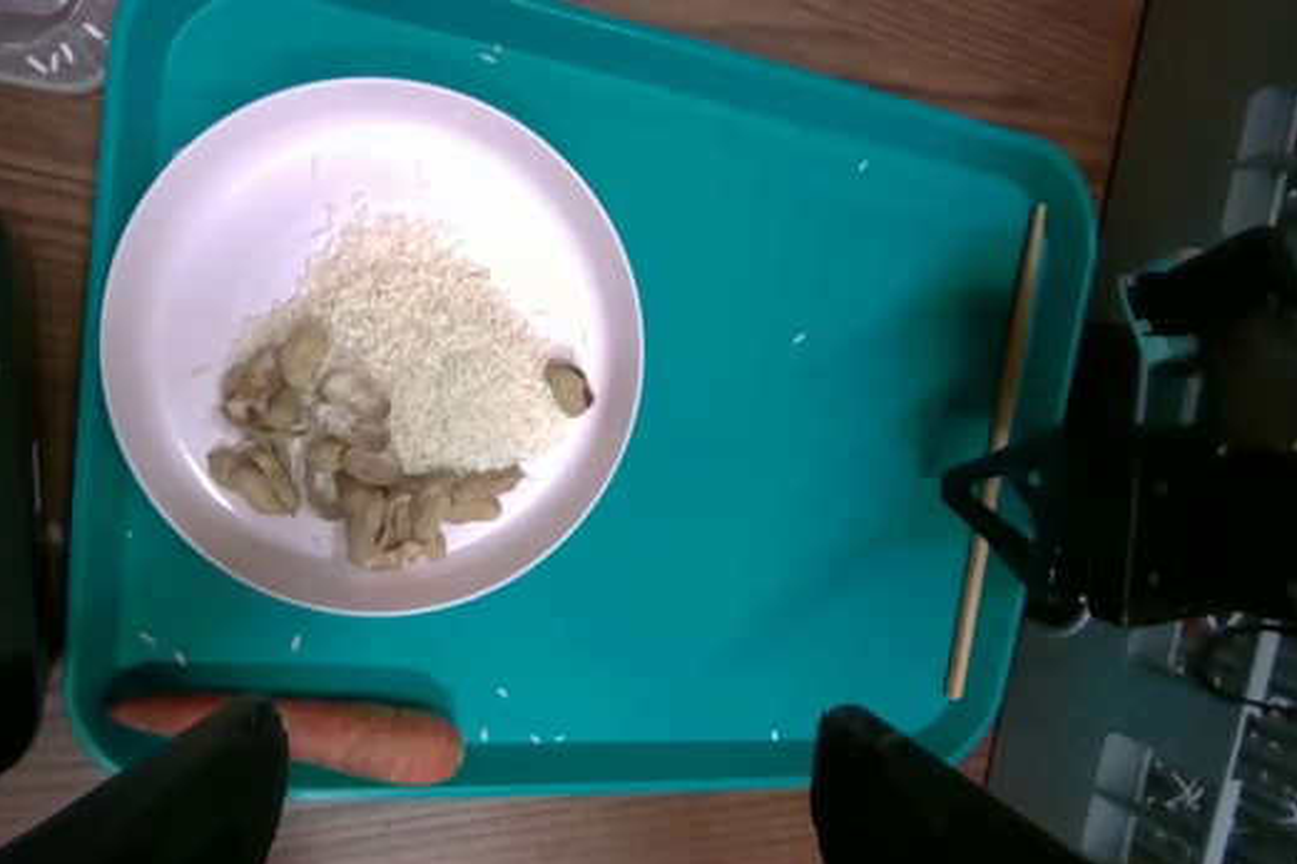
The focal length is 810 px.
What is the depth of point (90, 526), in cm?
27.2
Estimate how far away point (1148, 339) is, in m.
0.289
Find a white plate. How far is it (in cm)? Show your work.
Pixel: (382, 145)
Endpoints: (103, 347), (641, 347)
Apparent size = 641 - 103 = 538 px
Actual size ≈ 18.4 cm
Distance = focal length × actual size / apparent size = 810 × 18.4 / 538 = 27.7 cm
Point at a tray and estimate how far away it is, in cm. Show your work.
Pixel: (740, 601)
Endpoints: (82, 377), (986, 434)
Apparent size = √((986 - 82)² + (434 - 377)²) = 906 px
Actual size ≈ 38.1 cm
Distance = focal length × actual size / apparent size = 810 × 38.1 / 906 = 34.1 cm
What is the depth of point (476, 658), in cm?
32.8
